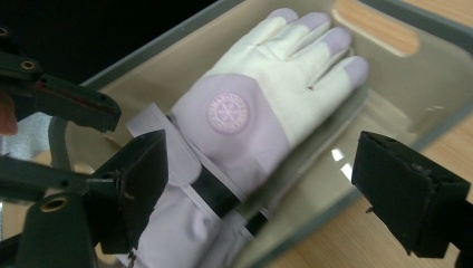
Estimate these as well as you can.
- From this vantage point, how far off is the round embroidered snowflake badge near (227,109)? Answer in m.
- 0.171 m
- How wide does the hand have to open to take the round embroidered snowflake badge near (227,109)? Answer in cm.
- 2.8 cm
